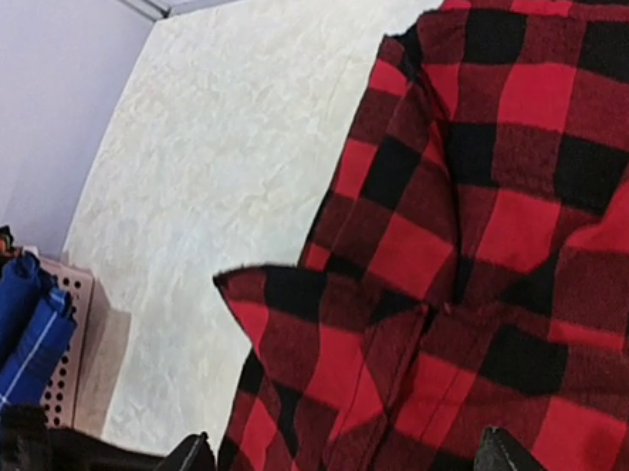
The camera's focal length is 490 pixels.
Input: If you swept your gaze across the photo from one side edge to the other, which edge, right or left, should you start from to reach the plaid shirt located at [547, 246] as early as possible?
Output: Right
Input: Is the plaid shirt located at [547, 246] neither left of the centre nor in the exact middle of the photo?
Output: Yes
